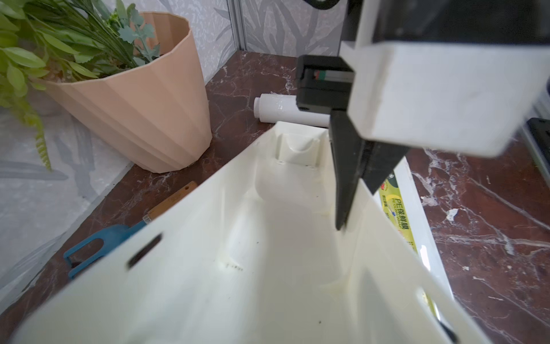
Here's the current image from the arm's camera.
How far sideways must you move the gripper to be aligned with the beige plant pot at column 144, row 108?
16.2 cm to the left, approximately.
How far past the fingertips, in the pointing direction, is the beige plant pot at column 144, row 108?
Estimated 18.6 cm.
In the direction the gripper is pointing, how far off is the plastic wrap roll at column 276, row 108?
Roughly 33.6 cm ahead of the tips.
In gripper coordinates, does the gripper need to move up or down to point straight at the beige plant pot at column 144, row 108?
Shift up.
